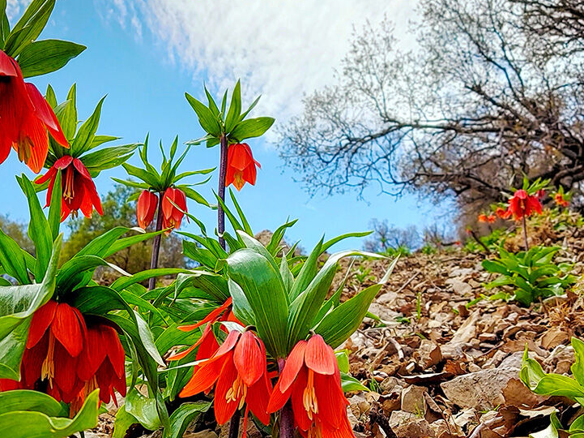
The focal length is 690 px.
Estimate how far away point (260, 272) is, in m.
0.391
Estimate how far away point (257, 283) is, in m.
0.389
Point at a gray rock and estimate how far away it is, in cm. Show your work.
Pixel: (482, 386)
Edges: (447, 399), (520, 370)
Size in the image = √((520 - 447)² + (399 - 370)²) = 79 px
Real size ≈ 7.4 cm
Distance from the camera = focal length × real size / size in the image = 690 × 7.4 / 79 = 64.6 cm
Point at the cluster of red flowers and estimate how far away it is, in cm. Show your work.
Pixel: (257, 389)
Edges: (181, 328), (351, 426)
Size in the image = √((351 - 181)² + (426 - 328)²) = 196 px
Real size ≈ 10.9 cm
Distance from the camera = focal length × real size / size in the image = 690 × 10.9 / 196 = 38.4 cm
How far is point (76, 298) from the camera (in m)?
0.413
